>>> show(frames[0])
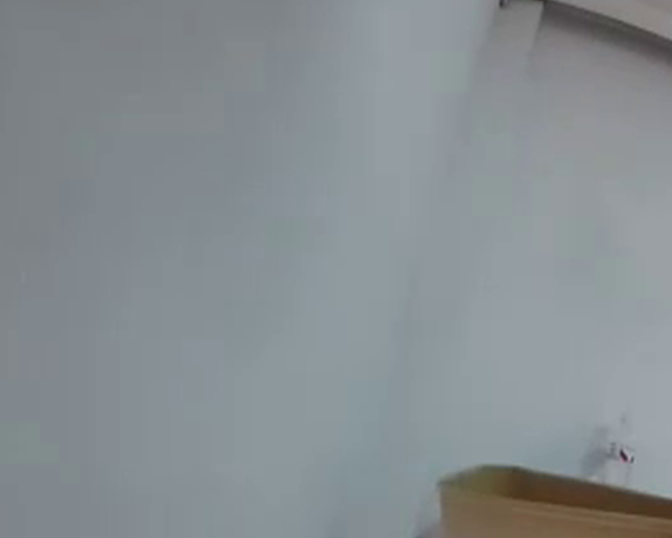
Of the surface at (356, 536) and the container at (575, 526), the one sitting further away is the surface at (356, 536).
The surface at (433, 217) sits 1.026 m from the camera.
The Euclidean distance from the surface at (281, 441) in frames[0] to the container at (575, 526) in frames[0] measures 0.387 m.
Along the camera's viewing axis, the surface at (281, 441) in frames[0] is 0.443 m out.
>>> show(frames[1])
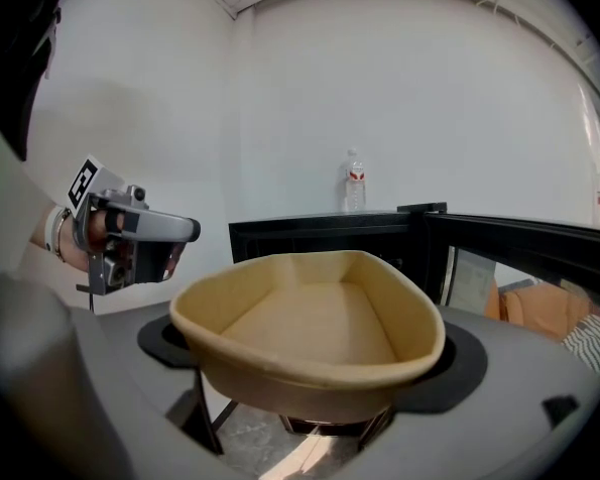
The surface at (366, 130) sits 0.481 m from the camera.
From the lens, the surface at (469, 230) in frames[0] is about 0.992 m away.
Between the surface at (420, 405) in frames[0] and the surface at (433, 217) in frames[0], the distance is 0.491 m.
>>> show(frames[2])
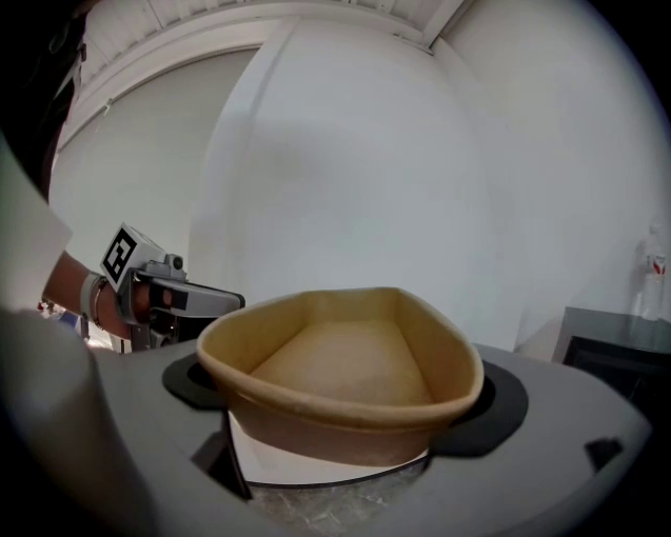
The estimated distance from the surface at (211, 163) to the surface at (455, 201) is 0.768 m.
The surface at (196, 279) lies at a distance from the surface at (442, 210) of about 0.736 m.
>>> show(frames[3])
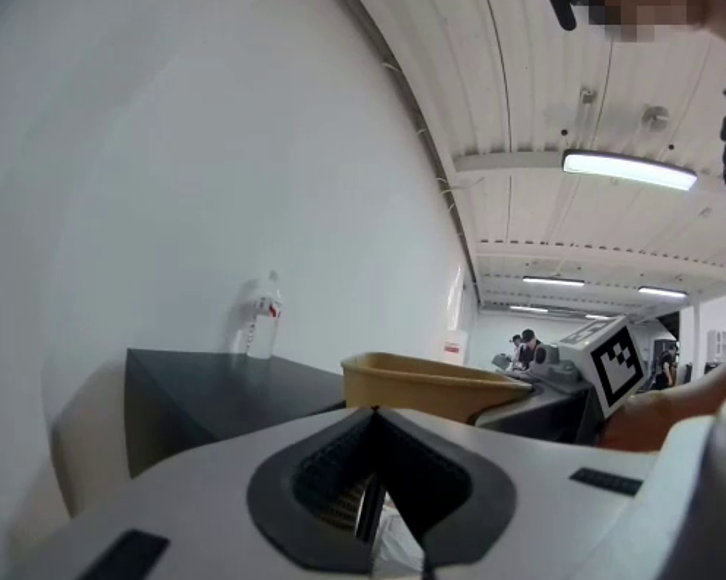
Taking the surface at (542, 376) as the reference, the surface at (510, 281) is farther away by 3.677 m.
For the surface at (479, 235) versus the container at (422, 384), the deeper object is the surface at (479, 235).
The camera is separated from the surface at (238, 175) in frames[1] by 0.646 m.
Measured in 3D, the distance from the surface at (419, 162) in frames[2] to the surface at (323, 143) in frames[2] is 0.311 m.
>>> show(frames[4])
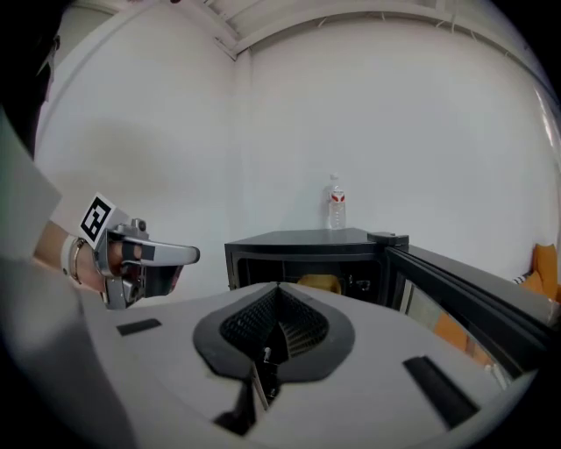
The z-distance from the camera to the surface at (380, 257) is 0.208 m.
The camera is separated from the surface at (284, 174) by 0.638 m.
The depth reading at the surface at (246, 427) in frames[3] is 0.177 m.
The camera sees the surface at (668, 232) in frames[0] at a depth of 0.889 m.
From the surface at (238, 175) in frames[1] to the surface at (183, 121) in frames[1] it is 0.347 m.
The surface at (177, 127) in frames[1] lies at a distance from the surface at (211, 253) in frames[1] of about 0.556 m.
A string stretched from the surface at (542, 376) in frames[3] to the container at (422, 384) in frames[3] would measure 0.135 m.
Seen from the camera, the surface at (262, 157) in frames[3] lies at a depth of 0.531 m.
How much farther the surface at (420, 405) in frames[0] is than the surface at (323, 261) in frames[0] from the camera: 0.377 m.
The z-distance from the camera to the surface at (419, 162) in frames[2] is 0.422 m.
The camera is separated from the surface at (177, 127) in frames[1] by 0.417 m.
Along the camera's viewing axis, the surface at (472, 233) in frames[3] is 2.996 m out.
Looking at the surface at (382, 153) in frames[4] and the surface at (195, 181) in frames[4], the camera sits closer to the surface at (382, 153) in frames[4].
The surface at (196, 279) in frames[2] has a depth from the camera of 0.319 m.
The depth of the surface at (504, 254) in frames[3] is 3.245 m.
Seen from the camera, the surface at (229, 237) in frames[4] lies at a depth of 0.775 m.
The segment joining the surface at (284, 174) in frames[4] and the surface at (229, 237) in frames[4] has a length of 0.491 m.
